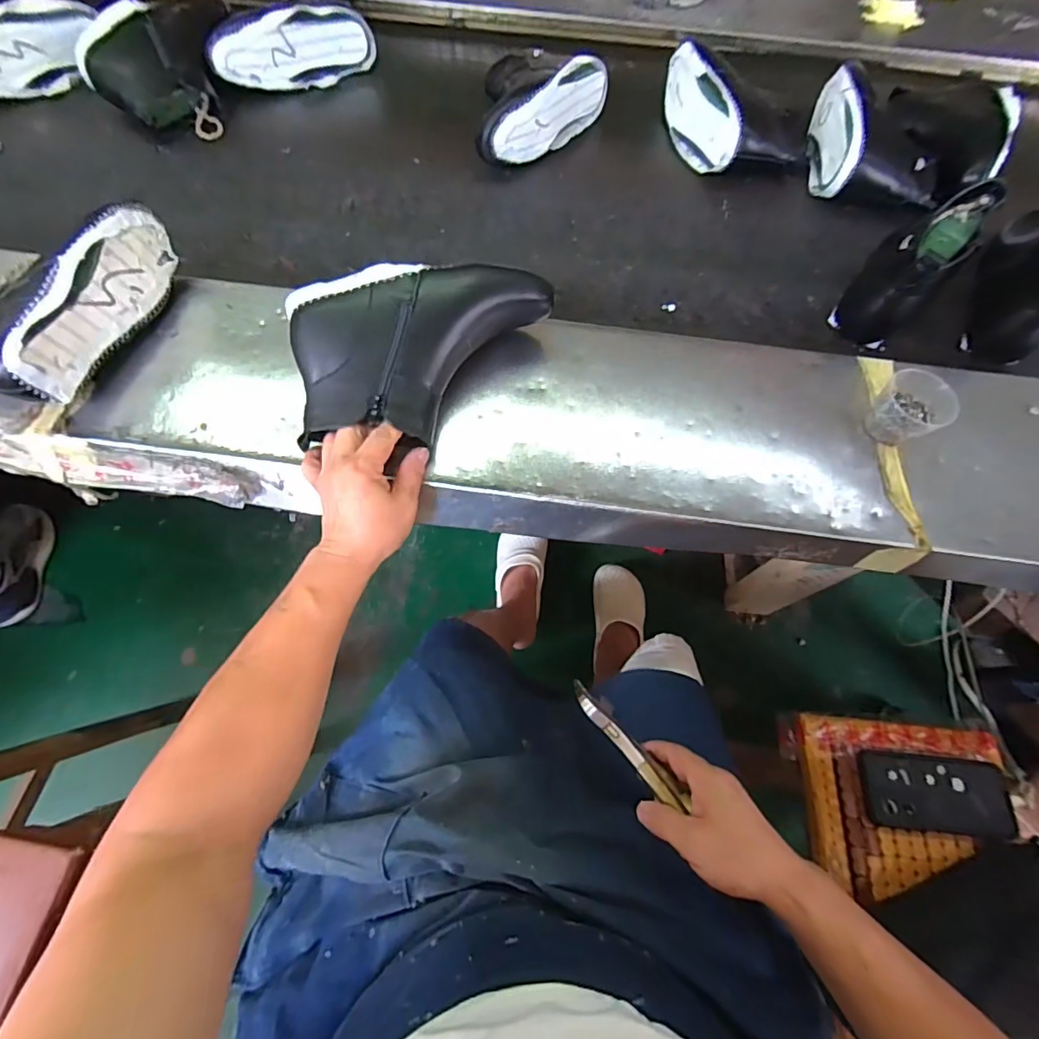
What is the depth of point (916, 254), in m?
0.537
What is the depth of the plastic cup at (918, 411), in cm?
48.5
